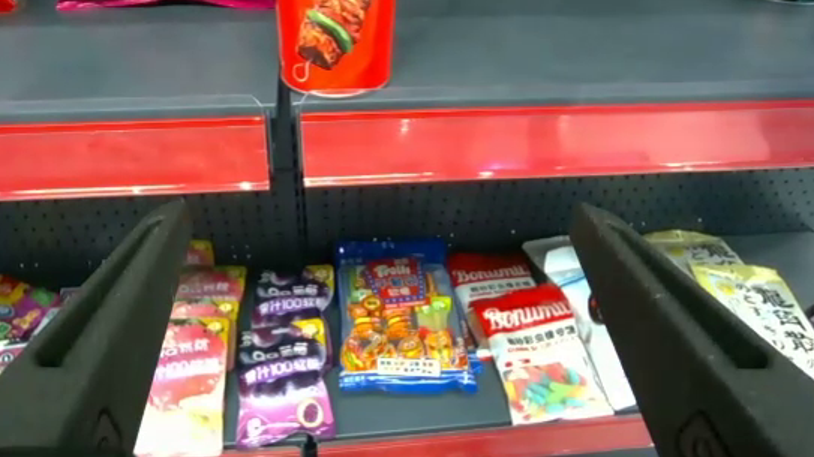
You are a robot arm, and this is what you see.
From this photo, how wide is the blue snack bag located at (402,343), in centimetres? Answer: Just about 15.2 cm.
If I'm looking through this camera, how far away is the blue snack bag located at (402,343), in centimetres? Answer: 59.9 cm or so.
